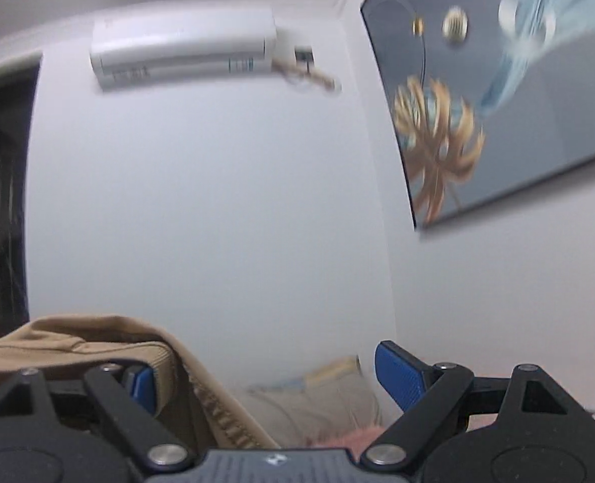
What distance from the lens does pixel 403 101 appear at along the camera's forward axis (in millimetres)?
1237

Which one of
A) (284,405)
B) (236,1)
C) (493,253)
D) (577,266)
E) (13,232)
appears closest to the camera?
(577,266)

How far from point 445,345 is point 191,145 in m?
1.25

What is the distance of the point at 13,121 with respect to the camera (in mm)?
1431

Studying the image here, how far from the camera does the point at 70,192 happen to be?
1348 mm

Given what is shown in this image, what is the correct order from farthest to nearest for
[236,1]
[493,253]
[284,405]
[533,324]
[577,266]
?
[236,1], [284,405], [493,253], [533,324], [577,266]

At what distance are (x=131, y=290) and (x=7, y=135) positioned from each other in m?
1.10

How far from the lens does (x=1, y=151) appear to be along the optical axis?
4.593 feet

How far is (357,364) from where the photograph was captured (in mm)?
1418

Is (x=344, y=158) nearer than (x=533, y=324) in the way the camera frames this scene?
No

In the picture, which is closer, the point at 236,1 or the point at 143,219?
the point at 143,219

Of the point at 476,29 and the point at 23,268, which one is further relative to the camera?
the point at 23,268

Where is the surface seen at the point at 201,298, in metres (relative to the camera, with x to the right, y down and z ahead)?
(-0.367, 0.216, 1.393)

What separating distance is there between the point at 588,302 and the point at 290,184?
1183mm

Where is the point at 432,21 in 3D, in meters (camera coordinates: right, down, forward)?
(0.426, -0.688, 0.966)

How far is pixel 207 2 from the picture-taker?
154.2 cm

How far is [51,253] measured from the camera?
51.09 inches

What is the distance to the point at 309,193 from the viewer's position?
1.54 m

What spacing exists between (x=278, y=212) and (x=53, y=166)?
1.01 metres

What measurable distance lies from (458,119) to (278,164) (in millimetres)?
793

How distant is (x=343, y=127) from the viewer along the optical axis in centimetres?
161.7

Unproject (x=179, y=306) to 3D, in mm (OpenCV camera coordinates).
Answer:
(-450, 248, 1370)

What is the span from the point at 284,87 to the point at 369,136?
44.1 centimetres
